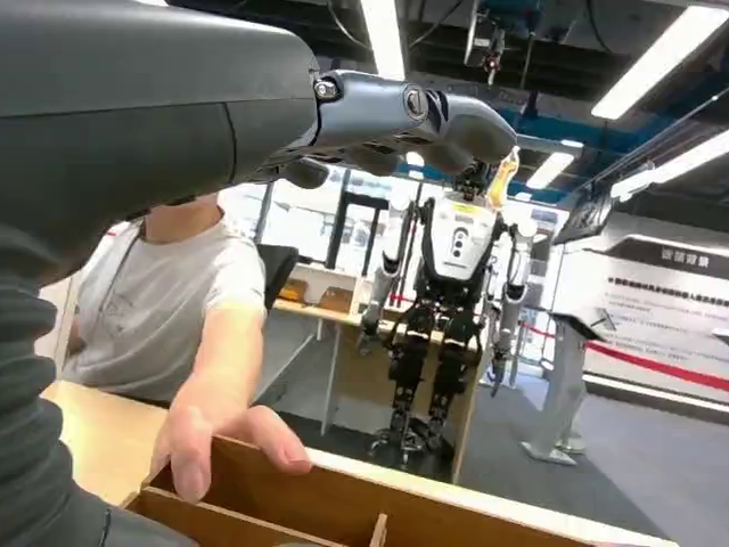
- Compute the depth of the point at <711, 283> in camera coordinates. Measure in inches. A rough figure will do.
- About 223 inches.
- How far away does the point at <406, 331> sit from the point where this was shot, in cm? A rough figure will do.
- About 212 centimetres.
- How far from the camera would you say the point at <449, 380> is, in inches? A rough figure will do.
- About 83 inches.
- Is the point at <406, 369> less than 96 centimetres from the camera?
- No.
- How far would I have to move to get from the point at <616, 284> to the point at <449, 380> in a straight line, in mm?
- About 4589 millimetres.
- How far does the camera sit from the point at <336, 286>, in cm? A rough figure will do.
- About 291 centimetres.
